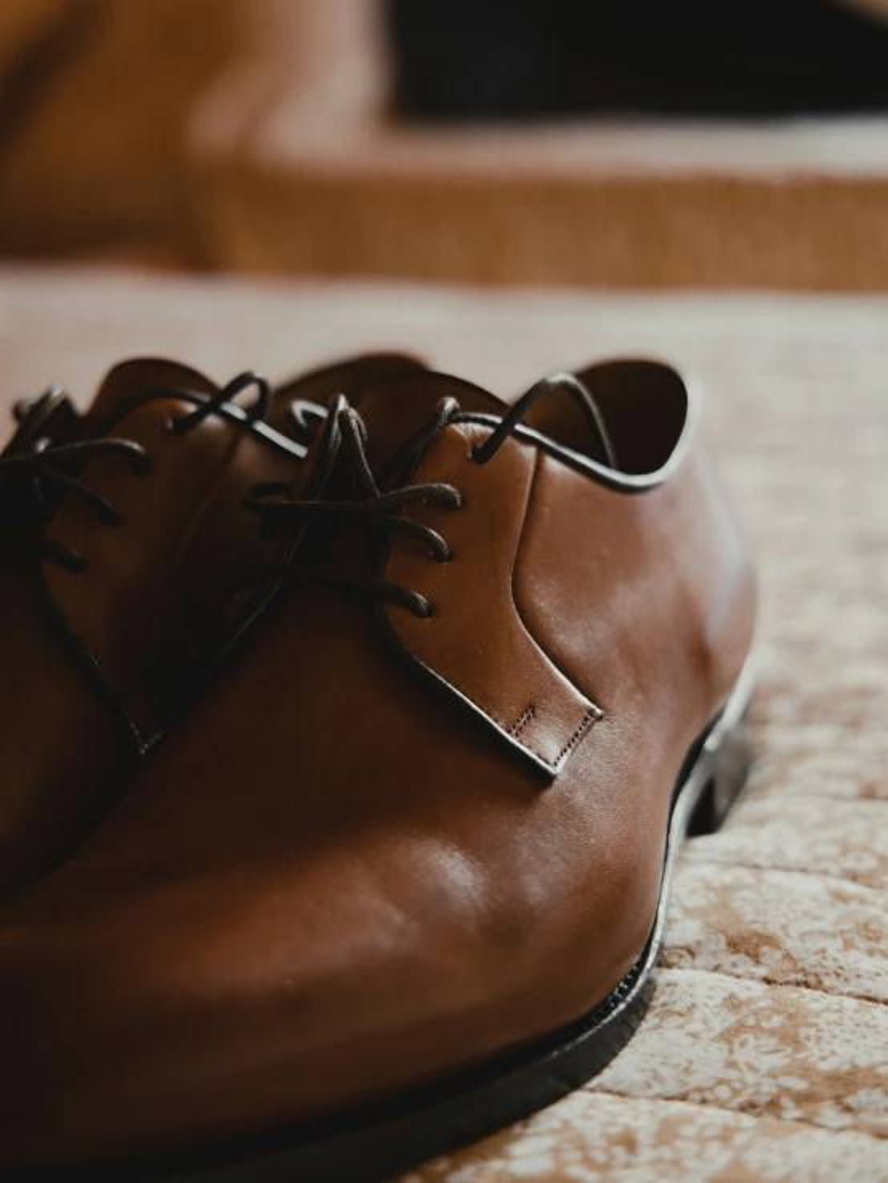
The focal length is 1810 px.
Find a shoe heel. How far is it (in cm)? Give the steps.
Pixel: (723, 776)
Edges: (704, 832), (747, 707)
Size in pixels = √((747 − 704)² + (832 − 707)²) = 132 px
Physical size ≈ 3.9 cm
Depth = focal length × physical size ÷ size in pixels = 1810 × 3.9 ÷ 132 = 53.5 cm
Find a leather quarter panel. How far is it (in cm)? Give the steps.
Pixel: (484, 605)
Edges: (439, 438), (548, 775)
Size in pixels = √((548 − 439)² + (775 − 438)²) = 354 px
Physical size ≈ 8.8 cm
Depth = focal length × physical size ÷ size in pixels = 1810 × 8.8 ÷ 354 = 45.0 cm
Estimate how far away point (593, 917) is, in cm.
42.3
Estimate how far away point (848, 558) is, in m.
0.65
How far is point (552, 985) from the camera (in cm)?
40.9
